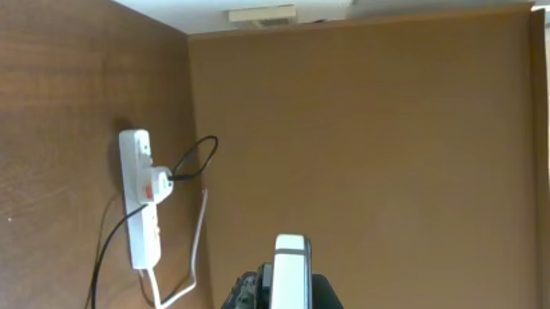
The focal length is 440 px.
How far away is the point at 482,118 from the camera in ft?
3.078

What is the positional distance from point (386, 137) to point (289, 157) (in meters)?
0.223

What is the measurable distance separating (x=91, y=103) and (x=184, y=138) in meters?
0.372

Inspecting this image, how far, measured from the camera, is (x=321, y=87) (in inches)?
38.50

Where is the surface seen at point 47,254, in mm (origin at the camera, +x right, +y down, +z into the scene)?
(-232, 102, 454)

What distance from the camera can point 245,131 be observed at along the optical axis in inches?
39.98

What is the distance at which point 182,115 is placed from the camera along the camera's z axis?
36.81 inches

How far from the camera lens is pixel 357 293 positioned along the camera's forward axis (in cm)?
102.5

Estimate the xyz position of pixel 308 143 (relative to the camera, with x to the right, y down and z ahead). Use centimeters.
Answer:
(7.8, -2.5, 99.7)

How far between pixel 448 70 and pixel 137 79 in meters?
0.651

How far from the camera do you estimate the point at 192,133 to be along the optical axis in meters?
0.996

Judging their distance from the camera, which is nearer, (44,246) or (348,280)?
(44,246)

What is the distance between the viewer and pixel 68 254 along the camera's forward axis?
1.611 feet

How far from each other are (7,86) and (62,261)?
0.635 ft

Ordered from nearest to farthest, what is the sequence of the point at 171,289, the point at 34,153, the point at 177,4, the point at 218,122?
the point at 34,153, the point at 177,4, the point at 171,289, the point at 218,122

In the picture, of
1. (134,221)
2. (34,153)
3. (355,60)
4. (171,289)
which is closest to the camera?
(34,153)

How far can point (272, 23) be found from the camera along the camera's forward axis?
0.865 meters

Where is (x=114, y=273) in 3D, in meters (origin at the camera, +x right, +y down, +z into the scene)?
(-0.214, 0.159, 0.594)

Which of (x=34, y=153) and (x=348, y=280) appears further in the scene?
(x=348, y=280)

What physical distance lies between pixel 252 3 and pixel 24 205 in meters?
0.473

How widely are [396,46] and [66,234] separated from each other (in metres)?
0.752

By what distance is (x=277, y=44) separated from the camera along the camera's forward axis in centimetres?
98.2

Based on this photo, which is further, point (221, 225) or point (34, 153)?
point (221, 225)
